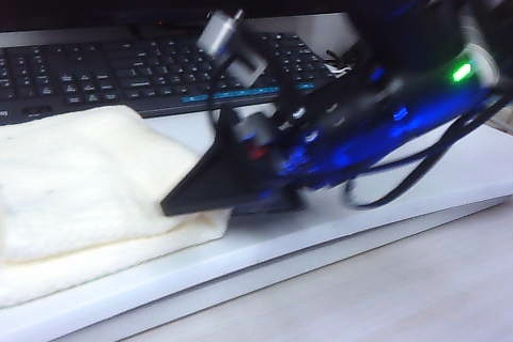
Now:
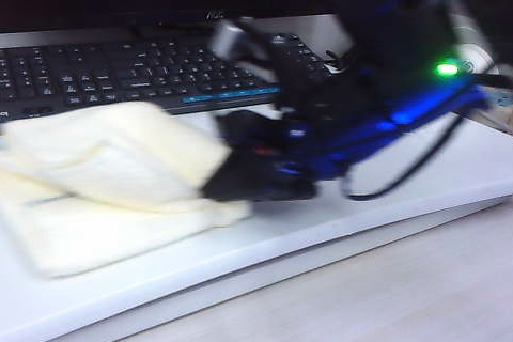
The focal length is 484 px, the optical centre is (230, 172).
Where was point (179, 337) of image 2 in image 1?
[180, 337]
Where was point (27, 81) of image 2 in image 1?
[26, 81]
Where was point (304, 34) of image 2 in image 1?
[303, 34]
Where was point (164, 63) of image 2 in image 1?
[163, 63]
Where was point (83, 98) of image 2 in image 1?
[83, 98]
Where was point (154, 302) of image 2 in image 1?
[154, 303]
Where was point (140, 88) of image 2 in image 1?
[140, 87]
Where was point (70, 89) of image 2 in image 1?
[69, 88]
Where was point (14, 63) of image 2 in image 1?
[13, 62]
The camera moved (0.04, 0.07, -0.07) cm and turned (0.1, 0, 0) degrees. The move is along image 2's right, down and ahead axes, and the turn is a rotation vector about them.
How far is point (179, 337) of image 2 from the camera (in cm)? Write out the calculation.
Same point in image 1: (180, 337)
Lens distortion: small
With the camera's turn undone = (180, 337) rotated by (-0.1, 0, 0) degrees = (180, 338)
Parallax in x = 180 - 179 = 1 px, too small to triangulate
Estimated depth ≈ 33.0 cm
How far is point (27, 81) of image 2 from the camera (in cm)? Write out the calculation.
Same point in image 1: (26, 81)
Lens distortion: small
With the camera's turn undone = (26, 81) rotated by (-0.1, 0, 0) degrees = (26, 82)
Parallax in x = 26 - 27 = -1 px, too small to triangulate
Estimated depth ≈ 53.0 cm
